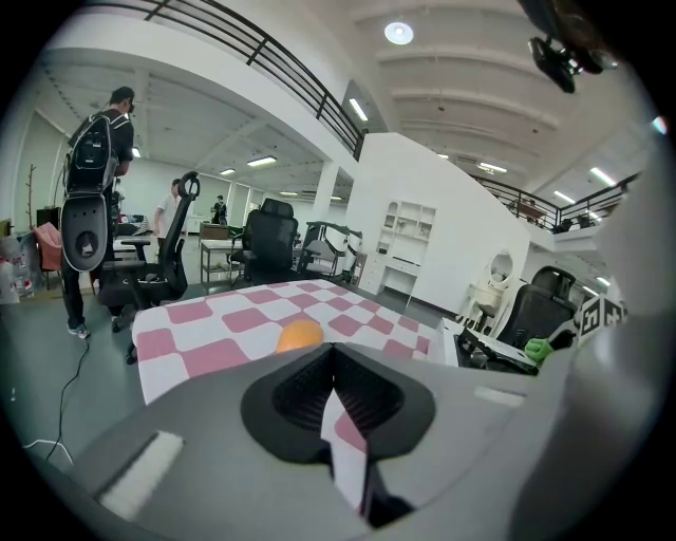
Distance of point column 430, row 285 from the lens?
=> I'd estimate 290 centimeters.
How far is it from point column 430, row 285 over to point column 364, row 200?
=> Just about 233 centimeters.
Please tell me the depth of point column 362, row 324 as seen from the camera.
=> Looks like 39 centimeters.
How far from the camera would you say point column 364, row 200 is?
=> It's about 343 centimeters away.
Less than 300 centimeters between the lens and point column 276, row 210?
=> Yep
